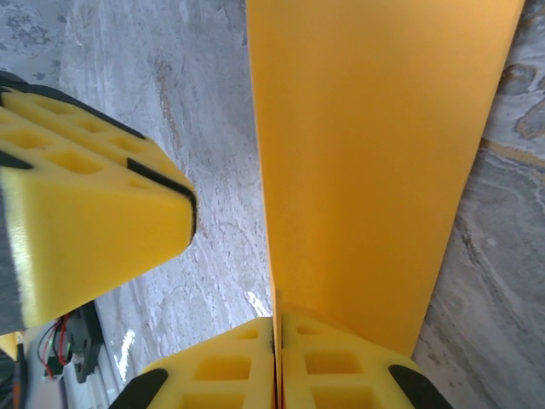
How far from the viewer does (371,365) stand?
0.06 m

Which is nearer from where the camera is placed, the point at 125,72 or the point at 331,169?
the point at 331,169

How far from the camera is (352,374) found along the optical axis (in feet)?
0.20

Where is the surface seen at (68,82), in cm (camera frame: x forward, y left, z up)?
(41.0, 25.5, 15.3)

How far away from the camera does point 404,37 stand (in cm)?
8.4

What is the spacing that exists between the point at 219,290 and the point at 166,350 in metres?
0.07

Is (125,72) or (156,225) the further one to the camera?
(125,72)

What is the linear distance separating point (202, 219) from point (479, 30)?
13.2 cm

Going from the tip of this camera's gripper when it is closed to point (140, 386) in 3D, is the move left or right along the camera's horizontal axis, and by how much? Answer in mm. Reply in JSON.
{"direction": "left", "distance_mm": 25}

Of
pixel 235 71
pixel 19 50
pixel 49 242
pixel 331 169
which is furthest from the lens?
pixel 19 50

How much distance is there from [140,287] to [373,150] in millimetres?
191

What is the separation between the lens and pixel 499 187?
0.07 meters

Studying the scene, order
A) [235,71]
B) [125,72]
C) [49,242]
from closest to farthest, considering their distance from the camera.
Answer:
[49,242] < [235,71] < [125,72]

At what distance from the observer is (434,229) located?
81 millimetres

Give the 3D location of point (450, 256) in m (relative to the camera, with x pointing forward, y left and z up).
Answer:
(0.080, -0.043, -0.012)

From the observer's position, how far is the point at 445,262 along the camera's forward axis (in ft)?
0.27

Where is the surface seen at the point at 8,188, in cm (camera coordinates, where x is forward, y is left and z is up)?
(6.2, 5.0, 0.3)

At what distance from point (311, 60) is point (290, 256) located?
6.3 centimetres

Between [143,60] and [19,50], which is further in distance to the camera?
[19,50]

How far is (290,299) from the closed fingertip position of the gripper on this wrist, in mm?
17

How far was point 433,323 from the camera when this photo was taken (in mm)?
83

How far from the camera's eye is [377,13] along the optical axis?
8.8 cm

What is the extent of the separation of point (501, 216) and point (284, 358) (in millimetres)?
56

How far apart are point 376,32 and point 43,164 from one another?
0.09 m

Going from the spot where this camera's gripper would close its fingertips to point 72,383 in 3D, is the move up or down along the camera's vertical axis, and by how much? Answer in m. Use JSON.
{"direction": "down", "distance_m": 0.157}

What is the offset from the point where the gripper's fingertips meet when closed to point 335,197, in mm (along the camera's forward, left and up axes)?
(6, -17, 38)

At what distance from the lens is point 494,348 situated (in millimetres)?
73
